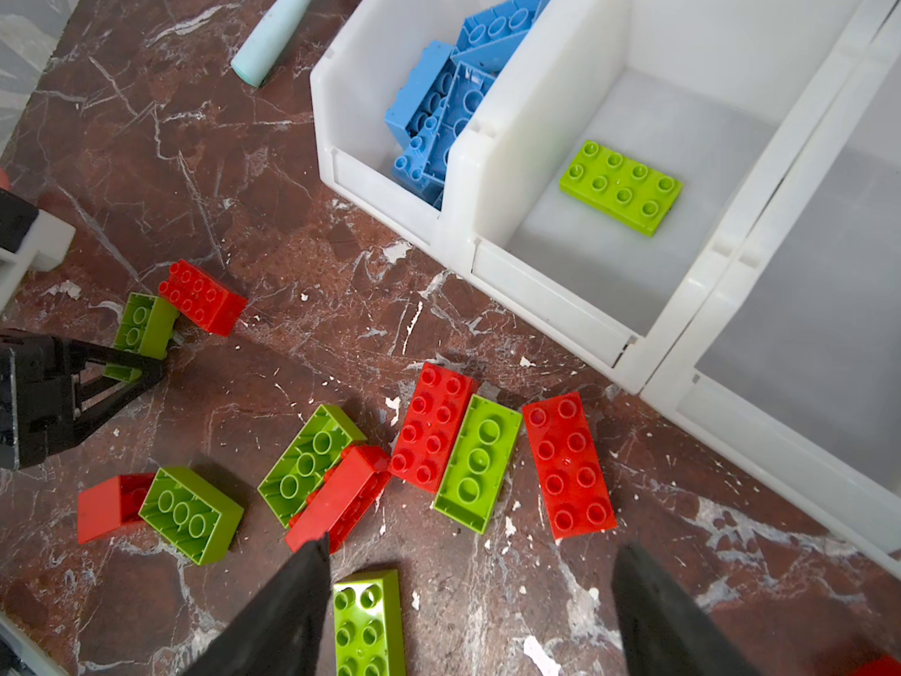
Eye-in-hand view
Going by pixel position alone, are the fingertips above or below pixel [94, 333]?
In the photo, the fingertips are below pixel [94, 333].
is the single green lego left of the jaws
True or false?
false
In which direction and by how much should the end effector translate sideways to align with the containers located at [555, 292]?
About 4.7 cm right, I think.
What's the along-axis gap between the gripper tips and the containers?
Still 12.9 cm.
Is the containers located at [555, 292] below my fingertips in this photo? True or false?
False.
